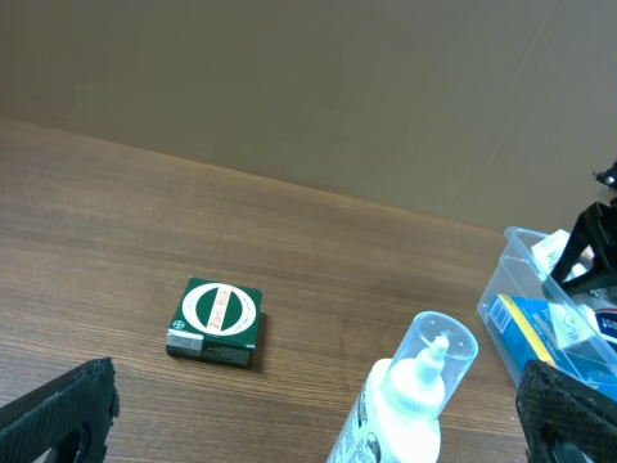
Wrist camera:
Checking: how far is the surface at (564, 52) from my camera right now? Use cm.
approximately 52.1 cm
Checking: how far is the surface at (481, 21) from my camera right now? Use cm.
approximately 50.4 cm
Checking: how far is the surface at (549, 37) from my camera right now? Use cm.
approximately 51.3 cm
